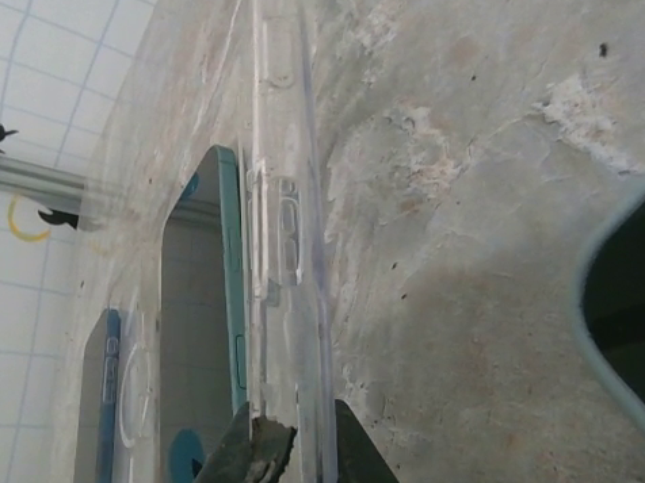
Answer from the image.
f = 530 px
| pixel (147, 382) depth estimate | 26 cm |
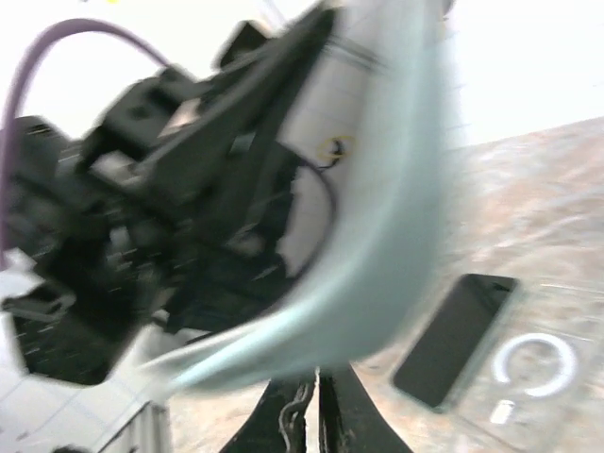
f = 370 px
| pixel (502, 138) depth estimate | 62 cm |
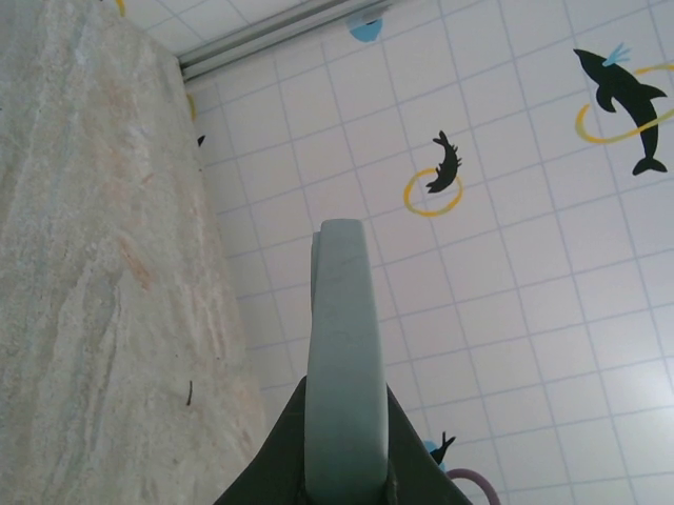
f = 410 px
| pixel (526, 61) depth estimate | 54 cm |
